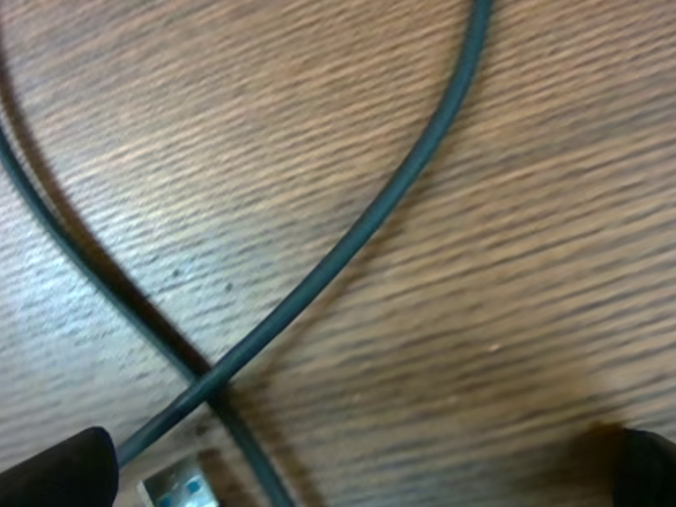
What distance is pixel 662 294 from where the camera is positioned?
95 millimetres

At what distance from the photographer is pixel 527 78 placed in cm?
10.3

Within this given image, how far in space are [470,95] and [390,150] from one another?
0.019m

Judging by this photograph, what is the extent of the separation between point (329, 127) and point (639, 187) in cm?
6.3

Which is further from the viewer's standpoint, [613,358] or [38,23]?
[38,23]

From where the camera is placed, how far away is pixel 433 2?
108mm

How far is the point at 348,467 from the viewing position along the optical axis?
11.0cm

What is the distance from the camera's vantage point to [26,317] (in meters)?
0.131

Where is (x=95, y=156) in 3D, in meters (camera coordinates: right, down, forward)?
(-0.057, -0.023, 0.127)

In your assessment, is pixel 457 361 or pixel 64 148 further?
pixel 64 148

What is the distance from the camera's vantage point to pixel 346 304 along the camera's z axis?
0.111m

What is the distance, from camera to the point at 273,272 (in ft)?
0.377

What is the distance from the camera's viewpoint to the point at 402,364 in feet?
0.352

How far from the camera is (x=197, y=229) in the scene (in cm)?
12.0

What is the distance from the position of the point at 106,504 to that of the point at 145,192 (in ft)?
0.214

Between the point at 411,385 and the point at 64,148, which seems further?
the point at 64,148

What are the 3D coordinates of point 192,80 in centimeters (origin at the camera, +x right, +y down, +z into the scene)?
(-3.2, -3.9, 12.1)

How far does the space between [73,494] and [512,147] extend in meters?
0.098

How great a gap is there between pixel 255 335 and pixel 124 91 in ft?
0.212

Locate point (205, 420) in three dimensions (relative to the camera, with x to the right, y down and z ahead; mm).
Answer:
(-29, 37, 118)

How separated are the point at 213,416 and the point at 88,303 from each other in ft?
0.132
